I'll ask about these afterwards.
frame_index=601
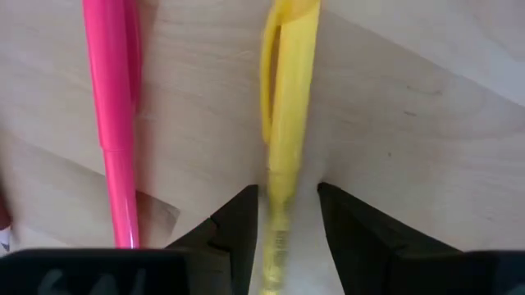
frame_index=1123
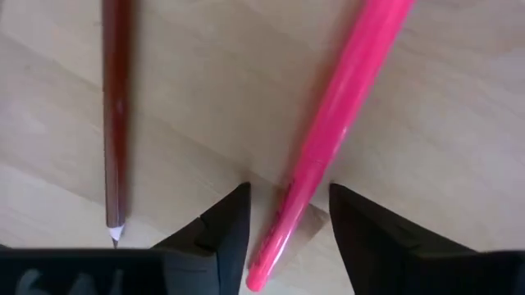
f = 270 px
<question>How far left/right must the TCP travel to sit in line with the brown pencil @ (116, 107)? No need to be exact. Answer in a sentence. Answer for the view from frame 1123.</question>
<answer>The arm's lateral step to align the jaws with the brown pencil @ (116, 107) is 6 centimetres to the left.</answer>
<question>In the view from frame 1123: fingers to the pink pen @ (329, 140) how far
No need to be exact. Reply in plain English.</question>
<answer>Straight-line range from the fingertips to the pink pen @ (329, 140): 3 centimetres.</answer>
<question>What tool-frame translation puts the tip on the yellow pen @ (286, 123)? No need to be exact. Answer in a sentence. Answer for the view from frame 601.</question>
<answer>The TCP reaches the yellow pen @ (286, 123) after a tool-frame translation of 0 centimetres to the left, 3 centimetres up and 1 centimetre back.</answer>
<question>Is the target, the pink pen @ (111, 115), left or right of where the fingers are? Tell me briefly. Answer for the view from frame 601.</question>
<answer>The pink pen @ (111, 115) is positioned to the gripper's left.</answer>
